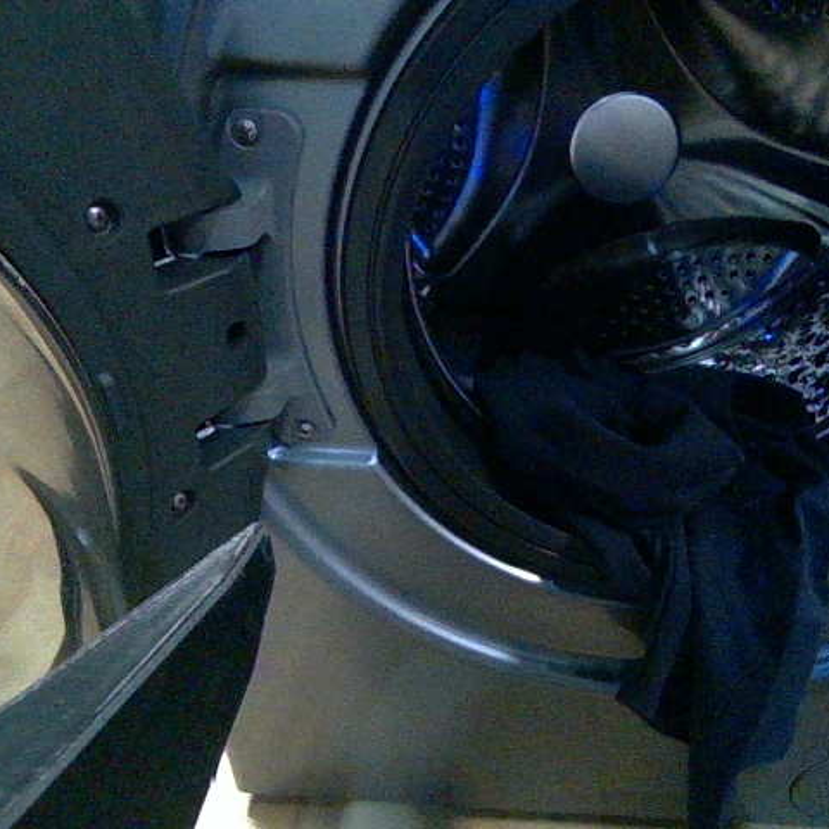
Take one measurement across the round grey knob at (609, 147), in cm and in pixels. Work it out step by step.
True size ≈ 11.0 cm
Opposite edges: (570, 147), (679, 147)
Size in pixels = 679 − 570 = 109 px
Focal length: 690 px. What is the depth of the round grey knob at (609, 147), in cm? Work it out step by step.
Distance from the camera = focal length × true size ÷ size in pixels = 690 × 11.0 ÷ 109 = 69.6 cm
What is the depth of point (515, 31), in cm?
26.1
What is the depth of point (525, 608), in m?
0.428
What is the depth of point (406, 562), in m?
0.409
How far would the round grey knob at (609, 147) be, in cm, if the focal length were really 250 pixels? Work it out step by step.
Distance from the camera = focal length × true size ÷ size in pixels = 250 × 11.0 ÷ 109 = 25.2 cm
